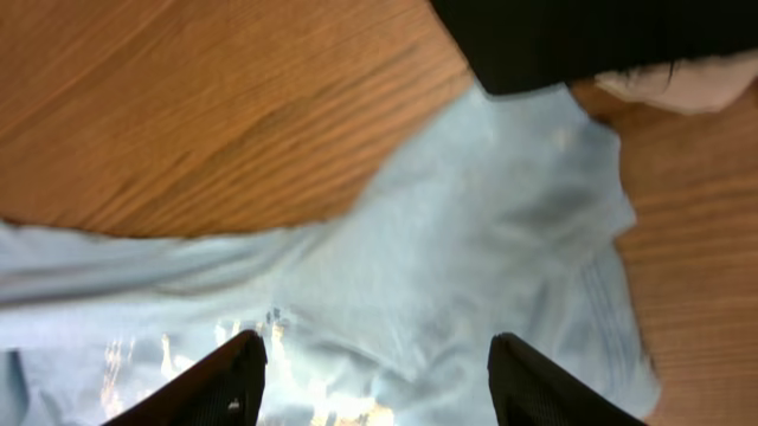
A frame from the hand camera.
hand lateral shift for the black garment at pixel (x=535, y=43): 4.8 centimeters to the right.
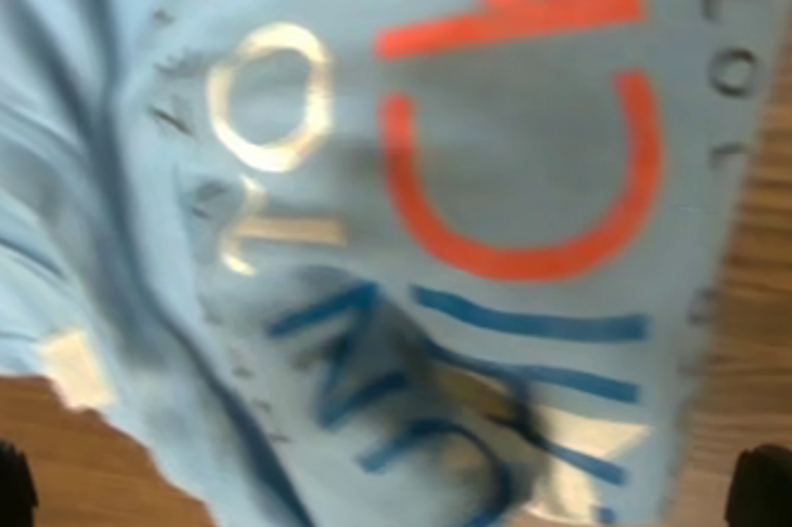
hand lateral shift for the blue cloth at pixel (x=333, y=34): 1.1 centimeters to the left.
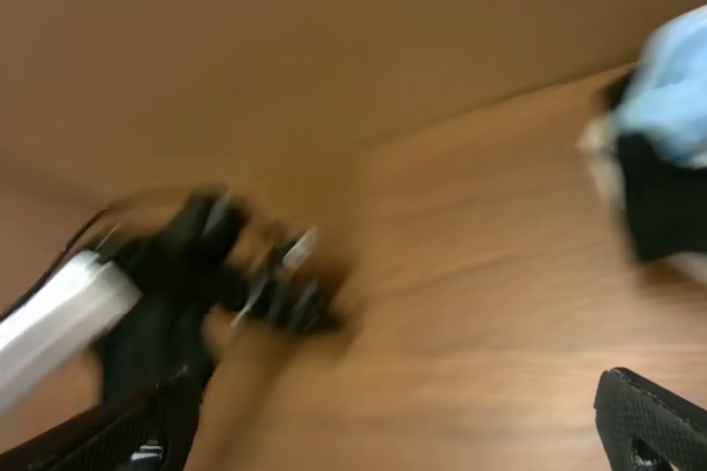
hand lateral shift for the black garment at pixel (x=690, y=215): 24.6 centimeters to the right.
